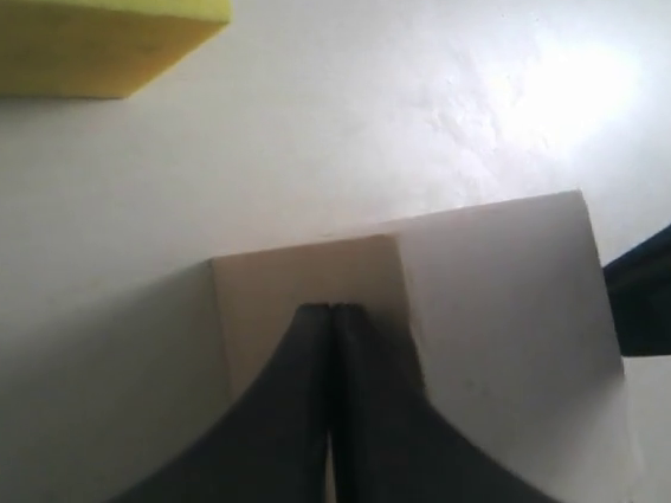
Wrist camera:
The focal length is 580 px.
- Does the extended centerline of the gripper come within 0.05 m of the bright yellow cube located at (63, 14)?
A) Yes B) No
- B)
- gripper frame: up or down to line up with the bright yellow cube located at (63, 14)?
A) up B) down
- A)
